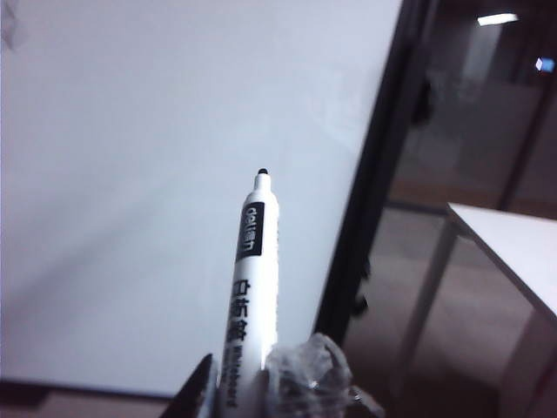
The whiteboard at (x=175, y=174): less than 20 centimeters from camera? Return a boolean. false
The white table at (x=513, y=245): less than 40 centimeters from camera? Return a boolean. false
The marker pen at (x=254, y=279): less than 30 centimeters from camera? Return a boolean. true
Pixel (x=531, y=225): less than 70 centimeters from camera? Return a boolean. false
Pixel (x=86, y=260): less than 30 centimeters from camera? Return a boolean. false
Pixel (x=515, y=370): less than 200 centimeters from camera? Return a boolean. true
